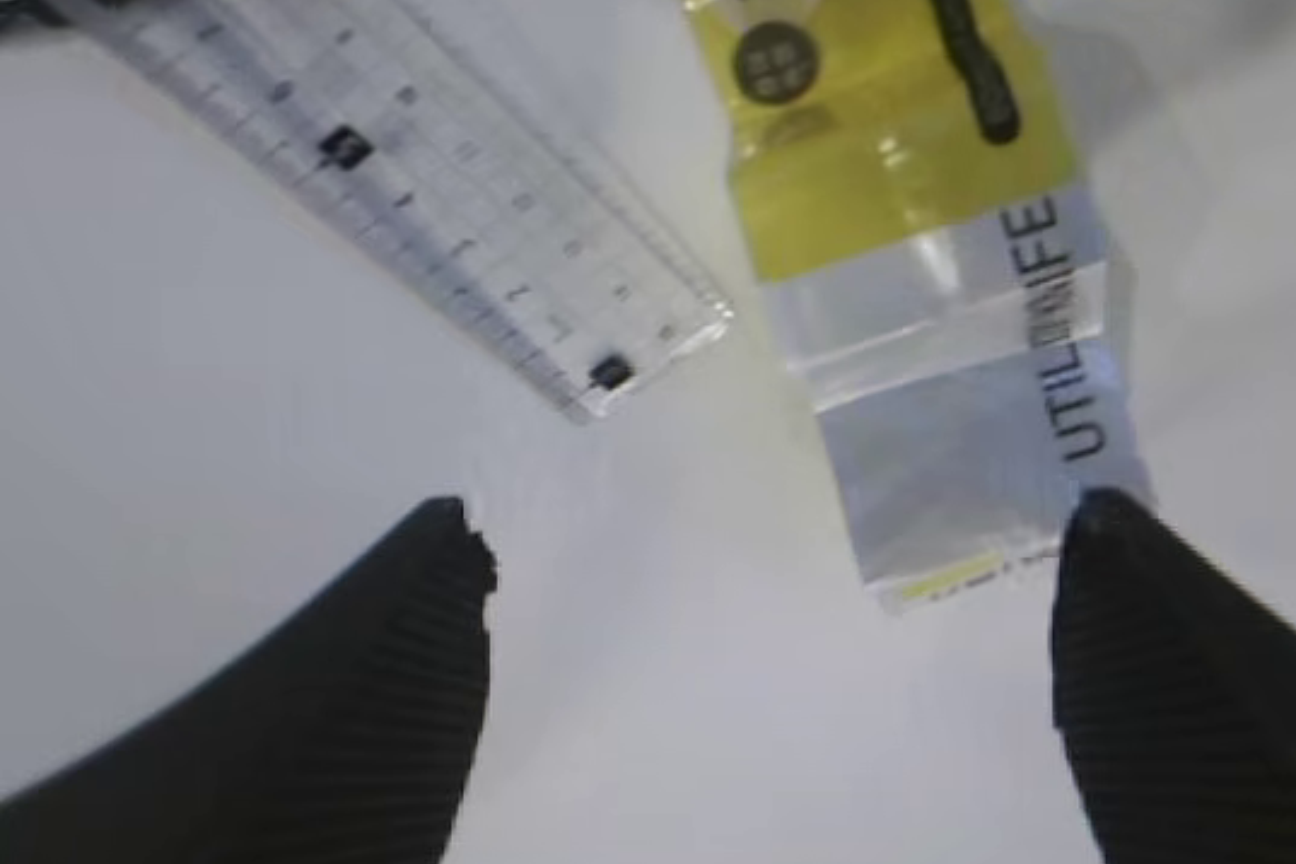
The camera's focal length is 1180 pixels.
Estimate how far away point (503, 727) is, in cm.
20.7
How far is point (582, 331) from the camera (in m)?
0.170
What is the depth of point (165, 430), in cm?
17.2
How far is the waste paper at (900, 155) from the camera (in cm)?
13.8
